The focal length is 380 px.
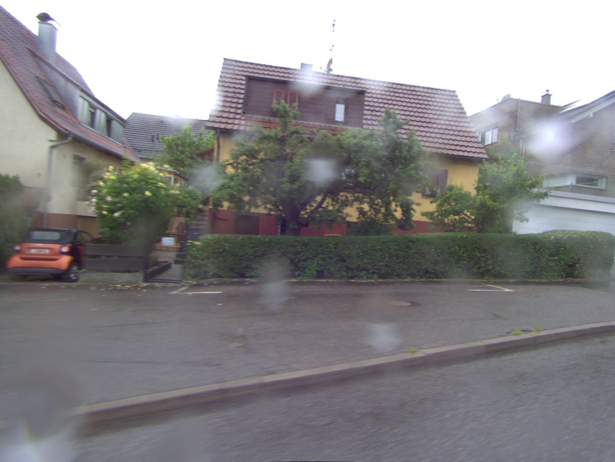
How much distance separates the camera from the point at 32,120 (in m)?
13.1

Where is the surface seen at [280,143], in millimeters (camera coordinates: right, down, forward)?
(-727, -2309, 10483)

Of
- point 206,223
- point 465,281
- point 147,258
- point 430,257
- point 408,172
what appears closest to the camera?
point 408,172

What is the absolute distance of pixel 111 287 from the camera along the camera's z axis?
926 centimetres

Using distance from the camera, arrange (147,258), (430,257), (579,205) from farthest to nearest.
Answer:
(579,205), (147,258), (430,257)

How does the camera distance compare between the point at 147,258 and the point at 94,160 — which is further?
the point at 94,160

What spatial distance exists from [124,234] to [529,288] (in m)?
10.4

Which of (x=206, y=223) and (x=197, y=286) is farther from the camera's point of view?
(x=206, y=223)

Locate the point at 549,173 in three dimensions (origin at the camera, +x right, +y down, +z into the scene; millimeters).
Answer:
(13737, -3155, 21263)

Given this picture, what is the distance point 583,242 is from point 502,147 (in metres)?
5.63

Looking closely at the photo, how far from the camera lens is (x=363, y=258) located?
423 inches

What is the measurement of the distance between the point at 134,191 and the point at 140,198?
0.22 m

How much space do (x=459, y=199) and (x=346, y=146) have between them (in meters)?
4.13

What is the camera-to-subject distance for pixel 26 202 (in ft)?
42.7

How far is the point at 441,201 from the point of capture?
39.4 ft

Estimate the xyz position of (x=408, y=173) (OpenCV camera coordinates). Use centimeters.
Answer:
(231, -125, 861)

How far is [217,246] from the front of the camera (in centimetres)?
1032

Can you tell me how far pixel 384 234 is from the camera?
10.8 metres

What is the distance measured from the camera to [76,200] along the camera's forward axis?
1466 cm

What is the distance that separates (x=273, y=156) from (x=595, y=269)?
33.7 ft

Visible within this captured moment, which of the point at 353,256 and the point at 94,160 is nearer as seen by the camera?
the point at 353,256

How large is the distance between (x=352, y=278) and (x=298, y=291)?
1.55 metres

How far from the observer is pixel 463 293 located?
8.16 meters
